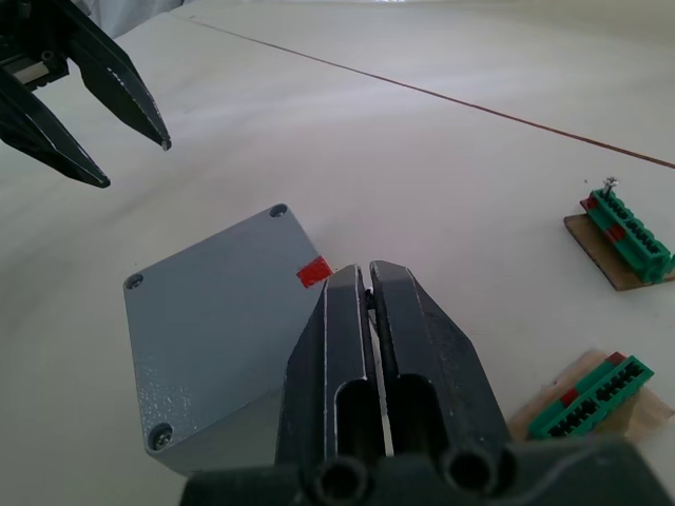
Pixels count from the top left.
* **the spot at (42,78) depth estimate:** 0.173 metres.
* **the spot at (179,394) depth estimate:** 0.110 metres.
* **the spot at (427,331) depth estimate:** 0.071 metres.
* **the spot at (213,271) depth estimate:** 0.138 metres.
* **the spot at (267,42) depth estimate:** 0.433 metres.
